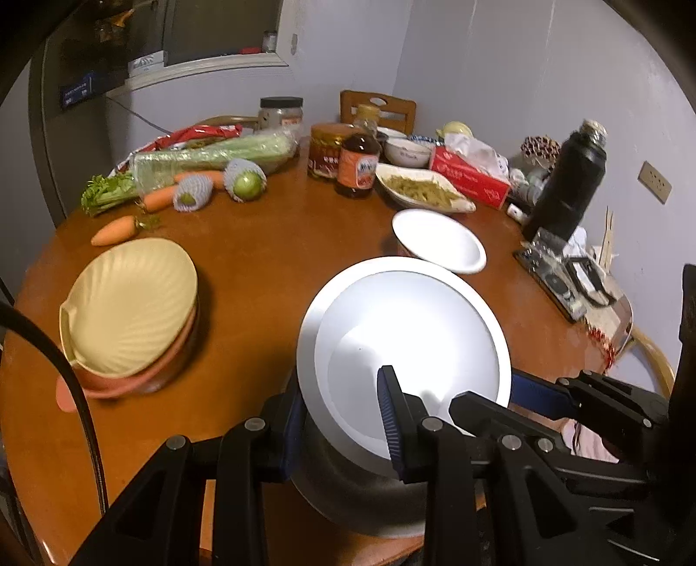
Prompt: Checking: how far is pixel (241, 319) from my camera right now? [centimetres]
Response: About 22.4cm.

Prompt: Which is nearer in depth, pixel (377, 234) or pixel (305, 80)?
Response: Pixel (377, 234).

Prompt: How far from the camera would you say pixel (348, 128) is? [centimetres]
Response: About 40.9cm.

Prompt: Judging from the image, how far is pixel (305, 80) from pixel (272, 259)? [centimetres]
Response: About 129.1cm.

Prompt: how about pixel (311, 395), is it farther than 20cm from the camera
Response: No.

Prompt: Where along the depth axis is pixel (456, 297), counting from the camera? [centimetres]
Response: About 13.9cm.

